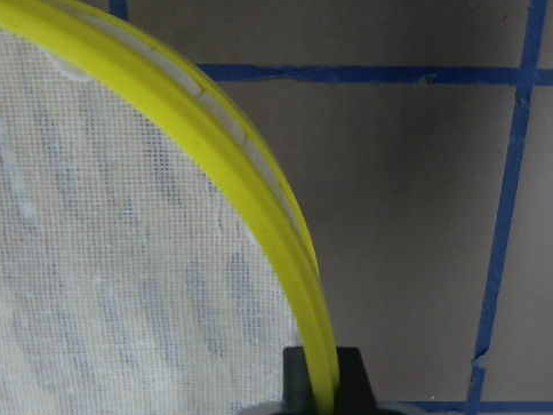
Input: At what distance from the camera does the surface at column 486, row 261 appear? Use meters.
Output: 0.349 meters from the camera.
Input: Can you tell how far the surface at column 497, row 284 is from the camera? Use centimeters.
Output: 35.5 centimeters, roughly.
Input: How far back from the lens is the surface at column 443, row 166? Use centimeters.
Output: 32.6 centimeters from the camera.
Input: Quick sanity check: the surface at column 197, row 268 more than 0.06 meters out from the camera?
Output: yes
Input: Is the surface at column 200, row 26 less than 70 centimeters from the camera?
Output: yes
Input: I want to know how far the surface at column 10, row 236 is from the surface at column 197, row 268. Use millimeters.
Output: Best guess: 54 millimeters.
